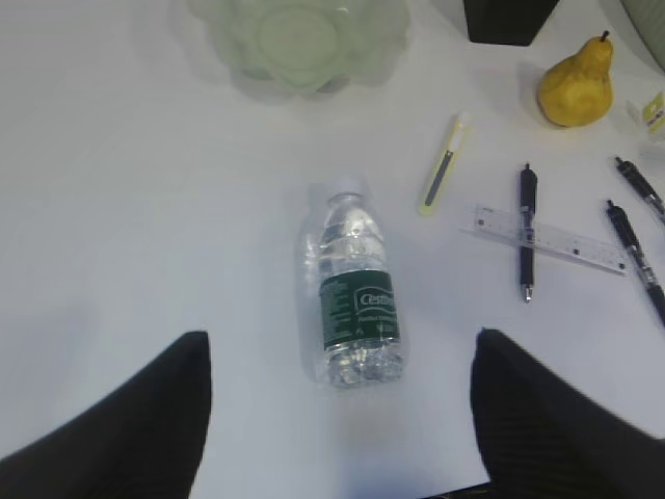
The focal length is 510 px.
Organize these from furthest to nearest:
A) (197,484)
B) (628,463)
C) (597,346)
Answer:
(597,346) → (197,484) → (628,463)

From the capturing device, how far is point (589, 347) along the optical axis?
0.464 m

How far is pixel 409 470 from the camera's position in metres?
0.408

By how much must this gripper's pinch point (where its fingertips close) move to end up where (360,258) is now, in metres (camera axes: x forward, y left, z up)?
(0.290, -0.019, 0.015)

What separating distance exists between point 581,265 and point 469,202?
4.78 inches

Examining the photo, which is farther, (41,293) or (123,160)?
(123,160)

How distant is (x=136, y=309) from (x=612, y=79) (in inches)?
22.26

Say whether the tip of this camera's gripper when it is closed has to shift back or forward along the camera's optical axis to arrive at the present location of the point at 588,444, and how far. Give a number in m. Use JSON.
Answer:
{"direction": "back", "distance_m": 0.046}

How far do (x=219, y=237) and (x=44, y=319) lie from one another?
0.502 feet

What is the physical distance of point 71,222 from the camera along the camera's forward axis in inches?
17.70

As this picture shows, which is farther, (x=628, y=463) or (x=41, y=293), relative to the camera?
(x=41, y=293)

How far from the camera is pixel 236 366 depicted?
42.0 centimetres

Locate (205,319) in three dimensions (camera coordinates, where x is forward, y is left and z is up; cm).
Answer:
(43.1, 10.7, -7.3)

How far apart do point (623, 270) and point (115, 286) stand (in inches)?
18.41

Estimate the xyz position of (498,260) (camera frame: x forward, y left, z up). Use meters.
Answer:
(0.486, -0.157, -0.026)

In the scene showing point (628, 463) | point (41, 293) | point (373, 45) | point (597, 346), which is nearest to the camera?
point (628, 463)

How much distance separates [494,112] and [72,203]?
0.429 meters

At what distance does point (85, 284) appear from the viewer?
430 millimetres

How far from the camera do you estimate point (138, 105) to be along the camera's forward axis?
50.4 centimetres

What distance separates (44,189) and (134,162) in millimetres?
79

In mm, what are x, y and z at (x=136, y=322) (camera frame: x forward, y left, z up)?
(423, 161, -74)

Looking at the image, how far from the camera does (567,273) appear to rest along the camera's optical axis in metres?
0.490

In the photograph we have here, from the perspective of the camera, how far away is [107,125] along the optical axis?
1.611 ft

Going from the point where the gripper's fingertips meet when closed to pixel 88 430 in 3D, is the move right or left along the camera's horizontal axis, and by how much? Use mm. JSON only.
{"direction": "left", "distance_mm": 39}

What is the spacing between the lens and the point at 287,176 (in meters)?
0.494

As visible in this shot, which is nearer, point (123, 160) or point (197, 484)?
point (197, 484)

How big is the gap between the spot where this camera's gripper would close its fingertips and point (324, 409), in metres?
0.315
